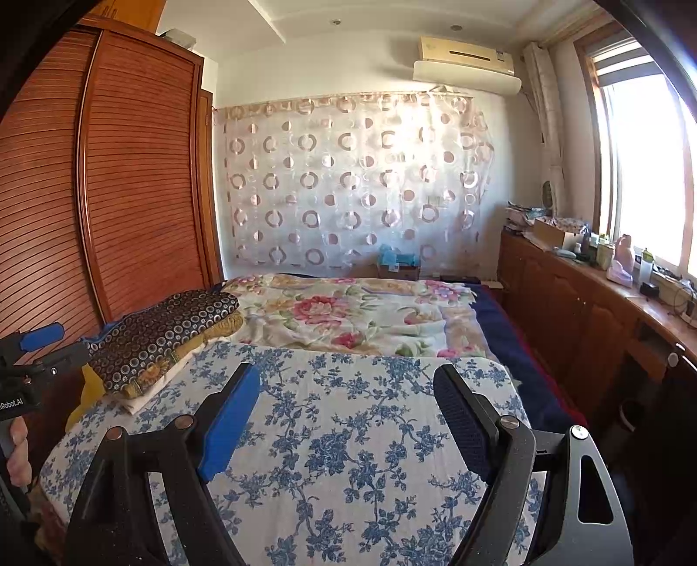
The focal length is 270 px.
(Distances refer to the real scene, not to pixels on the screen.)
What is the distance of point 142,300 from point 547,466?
1222mm

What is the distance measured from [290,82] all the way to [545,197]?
7.175 ft

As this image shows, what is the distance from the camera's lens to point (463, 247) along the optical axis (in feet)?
6.345

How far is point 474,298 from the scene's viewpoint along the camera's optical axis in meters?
1.244

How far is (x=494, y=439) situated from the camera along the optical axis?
65 mm

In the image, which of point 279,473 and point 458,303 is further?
point 458,303

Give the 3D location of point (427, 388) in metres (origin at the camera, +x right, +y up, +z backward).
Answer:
(0.108, -0.118, -0.347)

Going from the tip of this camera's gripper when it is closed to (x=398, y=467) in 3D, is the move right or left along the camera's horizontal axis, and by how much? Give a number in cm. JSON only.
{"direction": "right", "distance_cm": 5.1}

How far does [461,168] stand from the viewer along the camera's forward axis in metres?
1.711

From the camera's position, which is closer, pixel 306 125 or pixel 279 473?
pixel 279 473

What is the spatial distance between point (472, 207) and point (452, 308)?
108.9 cm

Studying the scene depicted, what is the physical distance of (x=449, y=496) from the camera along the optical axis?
197 millimetres

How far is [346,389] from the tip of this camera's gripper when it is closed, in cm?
24.0

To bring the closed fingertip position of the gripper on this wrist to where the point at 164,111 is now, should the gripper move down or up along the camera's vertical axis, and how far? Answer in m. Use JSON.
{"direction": "up", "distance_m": 0.894}

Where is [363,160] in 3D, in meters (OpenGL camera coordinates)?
(0.118, 1.026, -1.812)

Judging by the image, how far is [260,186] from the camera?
1987 millimetres

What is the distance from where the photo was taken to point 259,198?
202.6 centimetres

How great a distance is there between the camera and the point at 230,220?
2133 millimetres

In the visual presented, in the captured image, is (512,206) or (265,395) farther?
(512,206)

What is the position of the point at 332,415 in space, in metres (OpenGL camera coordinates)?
(-0.017, -0.139, -0.312)

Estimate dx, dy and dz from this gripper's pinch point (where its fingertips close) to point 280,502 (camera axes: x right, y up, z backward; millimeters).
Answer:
(-63, -151, -70)

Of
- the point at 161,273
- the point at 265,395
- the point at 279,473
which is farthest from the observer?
the point at 161,273

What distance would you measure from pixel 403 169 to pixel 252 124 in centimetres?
126.1

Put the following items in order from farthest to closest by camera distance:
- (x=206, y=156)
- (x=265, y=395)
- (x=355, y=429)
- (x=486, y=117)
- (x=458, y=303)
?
(x=206, y=156)
(x=486, y=117)
(x=458, y=303)
(x=265, y=395)
(x=355, y=429)

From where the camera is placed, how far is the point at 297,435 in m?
0.281

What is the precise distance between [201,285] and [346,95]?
167.3 centimetres

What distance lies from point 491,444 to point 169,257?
131.4 centimetres
